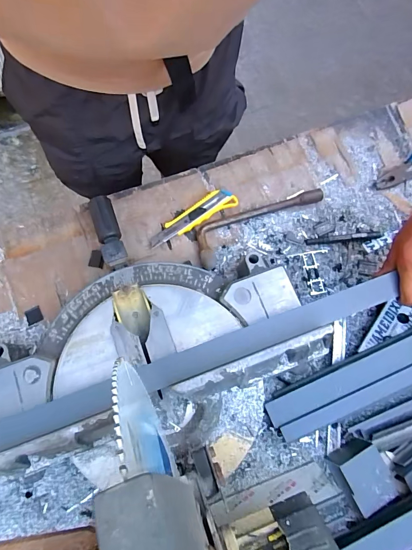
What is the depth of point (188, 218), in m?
0.597
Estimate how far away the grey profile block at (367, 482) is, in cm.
47.6
